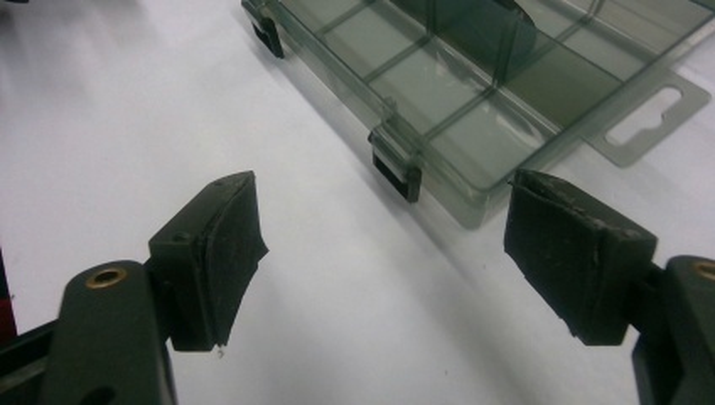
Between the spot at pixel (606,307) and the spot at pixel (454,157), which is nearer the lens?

the spot at pixel (606,307)

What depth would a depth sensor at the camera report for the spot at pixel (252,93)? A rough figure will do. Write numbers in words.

twenty centimetres

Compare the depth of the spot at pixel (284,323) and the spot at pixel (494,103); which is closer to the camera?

the spot at pixel (284,323)

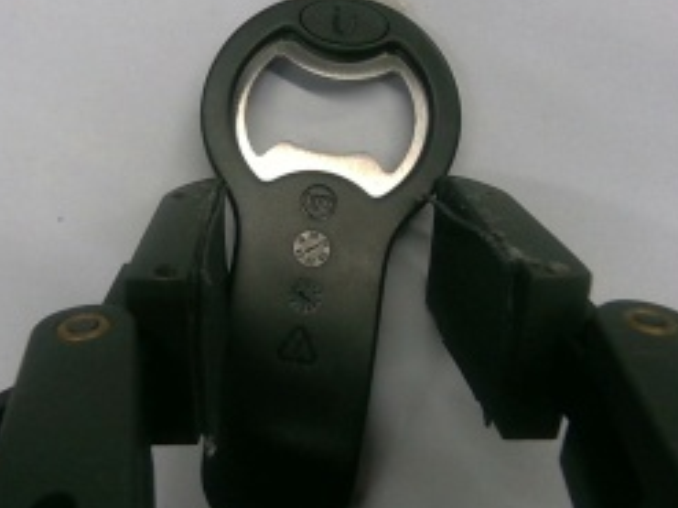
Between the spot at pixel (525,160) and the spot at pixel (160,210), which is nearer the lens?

the spot at pixel (160,210)

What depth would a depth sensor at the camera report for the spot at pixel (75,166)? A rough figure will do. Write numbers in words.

eleven centimetres

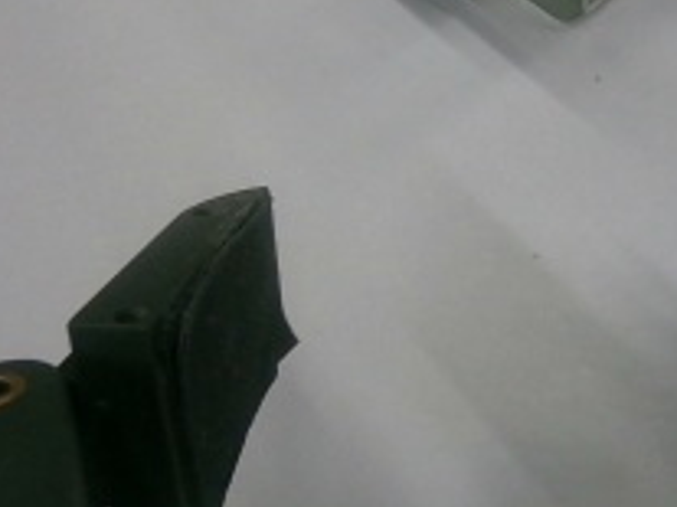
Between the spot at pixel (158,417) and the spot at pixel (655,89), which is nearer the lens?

the spot at pixel (158,417)

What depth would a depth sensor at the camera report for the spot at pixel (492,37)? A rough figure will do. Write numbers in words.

sixteen centimetres

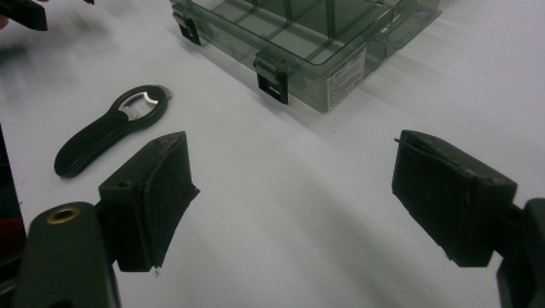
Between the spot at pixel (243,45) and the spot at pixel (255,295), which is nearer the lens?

the spot at pixel (255,295)

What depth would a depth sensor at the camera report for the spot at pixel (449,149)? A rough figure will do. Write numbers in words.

eight centimetres

